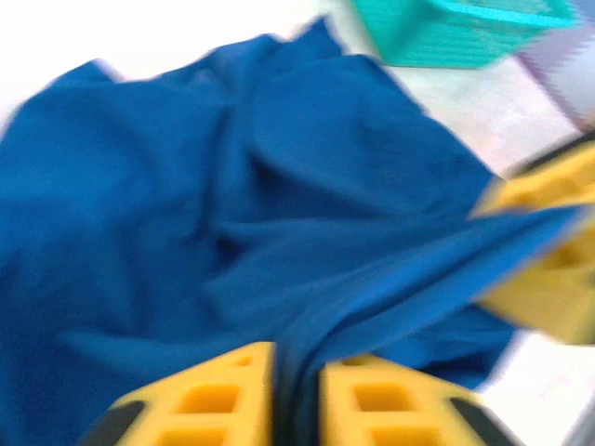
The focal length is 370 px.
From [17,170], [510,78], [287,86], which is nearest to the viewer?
[17,170]

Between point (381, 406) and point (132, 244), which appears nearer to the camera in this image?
point (381, 406)

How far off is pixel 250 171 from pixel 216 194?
1.25 inches

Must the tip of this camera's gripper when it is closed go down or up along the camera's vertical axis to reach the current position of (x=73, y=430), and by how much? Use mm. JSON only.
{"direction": "down", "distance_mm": 70}

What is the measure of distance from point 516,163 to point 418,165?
19.1 cm

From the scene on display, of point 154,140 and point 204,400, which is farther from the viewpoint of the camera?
point 154,140

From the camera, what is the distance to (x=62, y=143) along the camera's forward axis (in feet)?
0.752

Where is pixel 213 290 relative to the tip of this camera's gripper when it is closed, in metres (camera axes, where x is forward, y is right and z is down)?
(0.130, -0.049, 0.005)

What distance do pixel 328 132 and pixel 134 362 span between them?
0.231 meters

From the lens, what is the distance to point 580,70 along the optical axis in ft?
1.873

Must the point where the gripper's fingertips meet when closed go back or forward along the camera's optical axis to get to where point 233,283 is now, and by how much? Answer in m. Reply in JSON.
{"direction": "forward", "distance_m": 0.131}

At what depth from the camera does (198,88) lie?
278 mm

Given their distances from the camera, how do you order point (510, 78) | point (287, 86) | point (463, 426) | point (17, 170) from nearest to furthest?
point (463, 426) → point (17, 170) → point (287, 86) → point (510, 78)

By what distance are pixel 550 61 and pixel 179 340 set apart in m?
0.711

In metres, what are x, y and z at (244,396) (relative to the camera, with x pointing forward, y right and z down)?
(0.065, -0.009, 0.031)

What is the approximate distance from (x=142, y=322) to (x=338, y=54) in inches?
12.83

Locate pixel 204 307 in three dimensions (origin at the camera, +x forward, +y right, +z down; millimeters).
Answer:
(220, -53, 50)

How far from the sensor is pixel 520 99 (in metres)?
0.522

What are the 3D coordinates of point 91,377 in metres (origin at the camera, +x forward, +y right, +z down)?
(0.192, -0.107, 0.082)

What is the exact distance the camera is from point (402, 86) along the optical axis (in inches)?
17.25

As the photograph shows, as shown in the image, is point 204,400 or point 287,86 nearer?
point 204,400

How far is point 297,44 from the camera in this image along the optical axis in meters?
0.358

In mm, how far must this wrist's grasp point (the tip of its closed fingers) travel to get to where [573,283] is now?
79

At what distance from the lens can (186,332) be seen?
211 mm

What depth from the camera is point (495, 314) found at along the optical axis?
125mm

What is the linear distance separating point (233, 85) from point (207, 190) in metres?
0.095

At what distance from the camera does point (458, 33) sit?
396 millimetres
